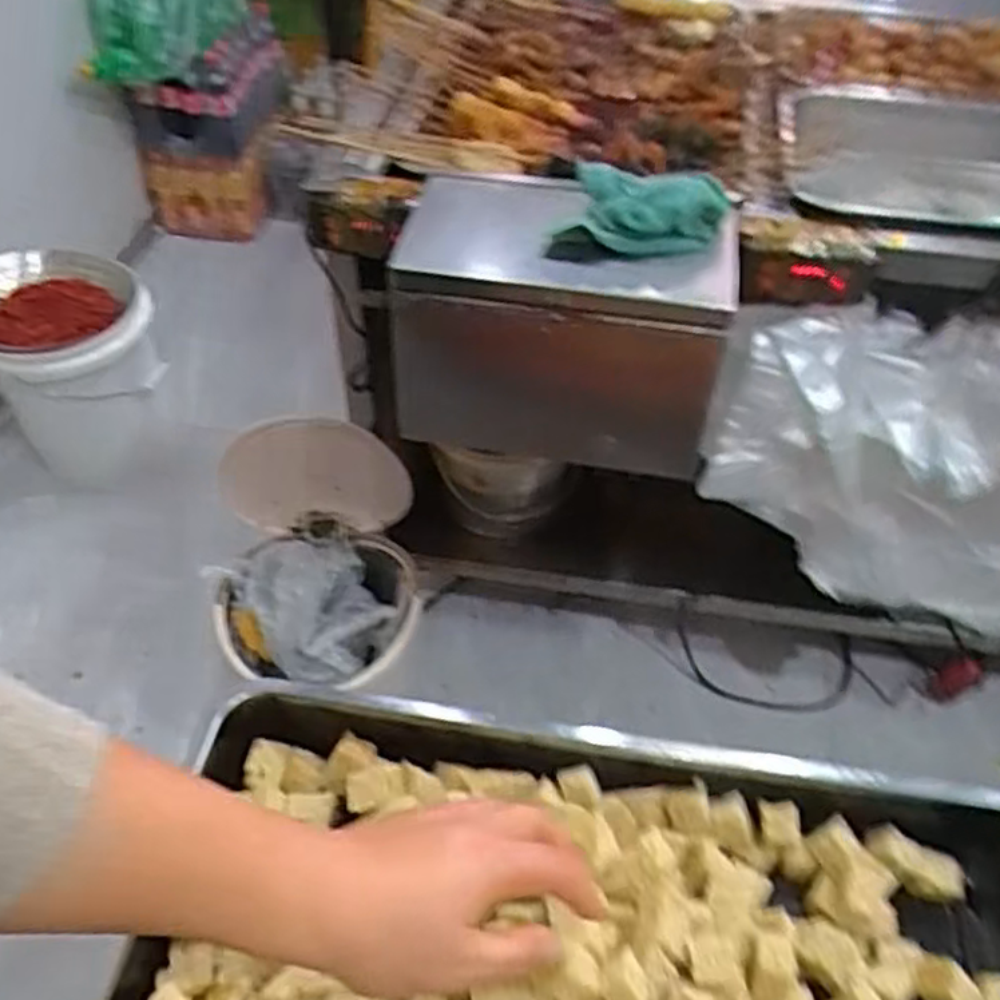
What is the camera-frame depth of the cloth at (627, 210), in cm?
83.4
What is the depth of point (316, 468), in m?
1.140
